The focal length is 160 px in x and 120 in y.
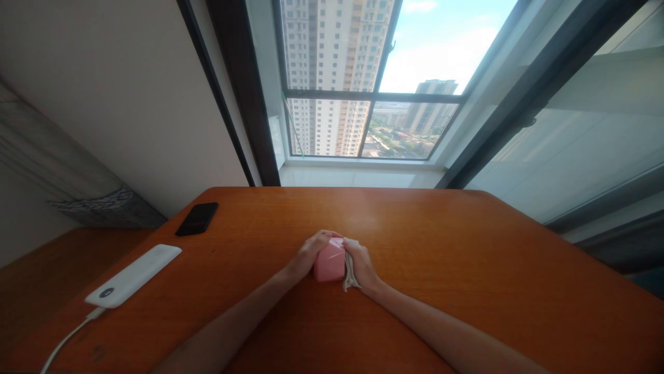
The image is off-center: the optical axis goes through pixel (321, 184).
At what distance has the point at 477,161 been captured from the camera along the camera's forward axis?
73.3cm

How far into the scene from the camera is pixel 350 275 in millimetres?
298

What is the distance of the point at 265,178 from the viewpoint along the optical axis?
0.799 metres

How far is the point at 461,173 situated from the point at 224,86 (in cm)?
107.9

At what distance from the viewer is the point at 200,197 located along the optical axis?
65.9 cm

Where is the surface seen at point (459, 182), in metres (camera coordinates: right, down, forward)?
(0.722, -0.017, 0.836)

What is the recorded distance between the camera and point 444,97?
71.14 inches

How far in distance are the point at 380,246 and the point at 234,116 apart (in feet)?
2.268

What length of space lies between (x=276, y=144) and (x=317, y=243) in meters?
1.945

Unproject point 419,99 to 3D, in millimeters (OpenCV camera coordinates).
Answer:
(1163, -1328, 1890)

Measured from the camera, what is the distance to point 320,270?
0.304 m

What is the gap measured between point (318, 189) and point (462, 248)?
51.3cm

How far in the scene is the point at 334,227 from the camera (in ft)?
1.620

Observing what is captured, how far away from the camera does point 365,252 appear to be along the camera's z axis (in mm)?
329

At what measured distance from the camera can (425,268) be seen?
1.264ft

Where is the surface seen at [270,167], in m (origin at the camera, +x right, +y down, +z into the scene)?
(-0.244, -0.109, 0.762)
